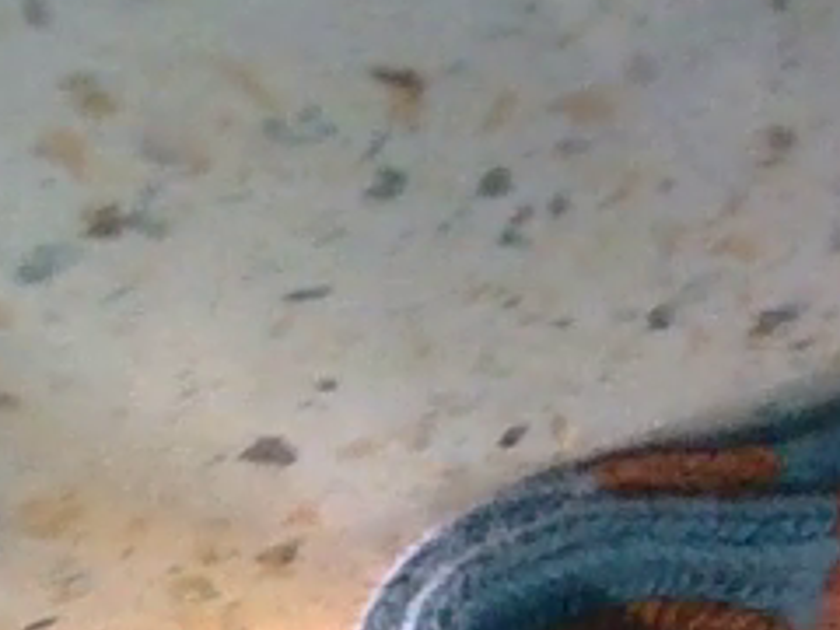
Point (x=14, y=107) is 0.0 inches above the floor.
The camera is 1.8 inches above the floor.
